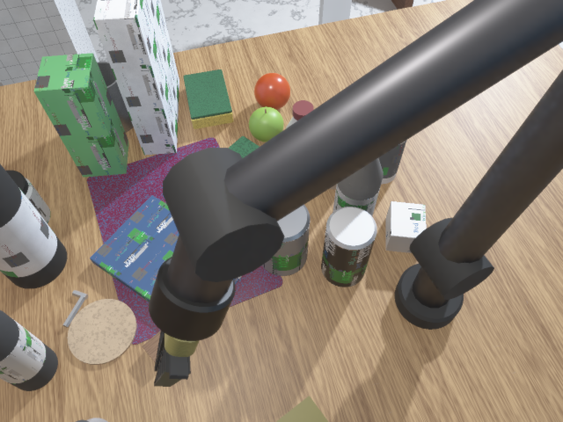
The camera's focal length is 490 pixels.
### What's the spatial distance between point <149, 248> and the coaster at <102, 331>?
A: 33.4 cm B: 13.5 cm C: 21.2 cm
B: 13.5 cm

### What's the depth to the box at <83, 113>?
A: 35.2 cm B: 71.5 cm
B: 71.5 cm

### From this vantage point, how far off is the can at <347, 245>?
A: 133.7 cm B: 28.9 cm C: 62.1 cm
C: 62.1 cm

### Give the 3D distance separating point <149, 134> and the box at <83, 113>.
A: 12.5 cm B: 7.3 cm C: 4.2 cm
A: 12.5 cm

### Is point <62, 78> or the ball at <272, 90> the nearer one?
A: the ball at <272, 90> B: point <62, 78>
B: point <62, 78>

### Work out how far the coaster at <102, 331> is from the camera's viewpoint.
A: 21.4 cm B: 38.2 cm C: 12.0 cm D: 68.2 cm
D: 68.2 cm

